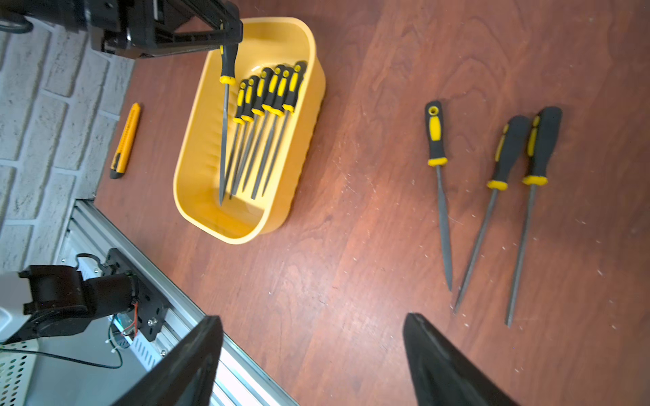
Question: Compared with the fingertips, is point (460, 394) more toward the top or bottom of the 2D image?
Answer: bottom

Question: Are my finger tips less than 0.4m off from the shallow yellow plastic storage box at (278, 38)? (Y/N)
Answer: Y

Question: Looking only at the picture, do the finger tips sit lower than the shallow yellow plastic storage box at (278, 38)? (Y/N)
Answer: Y

